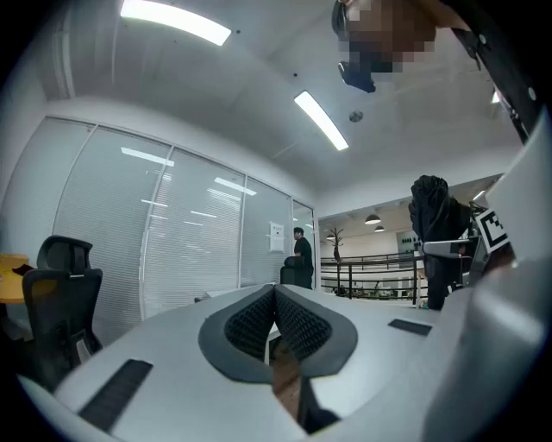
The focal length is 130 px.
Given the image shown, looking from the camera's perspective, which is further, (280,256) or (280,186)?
(280,186)

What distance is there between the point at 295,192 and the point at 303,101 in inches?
64.78

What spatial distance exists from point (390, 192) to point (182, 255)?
3.360m

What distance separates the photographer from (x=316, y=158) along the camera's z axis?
296.3cm

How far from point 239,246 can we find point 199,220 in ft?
1.810

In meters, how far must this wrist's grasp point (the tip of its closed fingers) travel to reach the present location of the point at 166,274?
1.367

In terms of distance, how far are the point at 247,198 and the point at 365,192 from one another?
2.349 m

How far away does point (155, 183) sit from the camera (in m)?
0.994

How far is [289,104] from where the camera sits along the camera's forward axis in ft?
5.583

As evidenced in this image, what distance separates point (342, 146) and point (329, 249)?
16.422 ft

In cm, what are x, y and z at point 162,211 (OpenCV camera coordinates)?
(-105.6, -8.2, 102.2)

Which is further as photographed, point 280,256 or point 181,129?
point 280,256

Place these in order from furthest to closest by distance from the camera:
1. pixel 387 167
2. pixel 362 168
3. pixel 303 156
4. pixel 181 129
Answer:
1. pixel 303 156
2. pixel 362 168
3. pixel 387 167
4. pixel 181 129

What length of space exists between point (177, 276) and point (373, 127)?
12.575 ft

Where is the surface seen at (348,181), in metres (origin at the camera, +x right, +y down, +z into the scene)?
(1.714, -0.882, 2.649)

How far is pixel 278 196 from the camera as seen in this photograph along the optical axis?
2206 mm

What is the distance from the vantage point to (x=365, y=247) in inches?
205.85

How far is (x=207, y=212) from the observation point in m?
1.345

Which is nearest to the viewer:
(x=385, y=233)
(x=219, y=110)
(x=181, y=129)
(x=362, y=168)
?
(x=181, y=129)

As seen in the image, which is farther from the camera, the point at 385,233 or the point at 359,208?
the point at 385,233

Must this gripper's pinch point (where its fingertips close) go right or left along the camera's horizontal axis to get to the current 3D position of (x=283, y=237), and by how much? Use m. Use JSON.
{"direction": "right", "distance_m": 0.154}

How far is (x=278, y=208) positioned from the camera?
7.038 ft

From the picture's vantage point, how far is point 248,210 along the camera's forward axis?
1744mm

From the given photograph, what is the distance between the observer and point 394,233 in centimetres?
439.9

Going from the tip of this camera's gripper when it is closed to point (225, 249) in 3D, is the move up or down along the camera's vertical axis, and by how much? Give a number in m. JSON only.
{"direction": "down", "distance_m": 0.282}

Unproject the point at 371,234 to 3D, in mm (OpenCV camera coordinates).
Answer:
(4519, 642, 5163)

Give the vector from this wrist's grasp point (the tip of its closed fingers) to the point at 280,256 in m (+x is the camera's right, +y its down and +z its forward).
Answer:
(0.107, 0.513, 1.868)
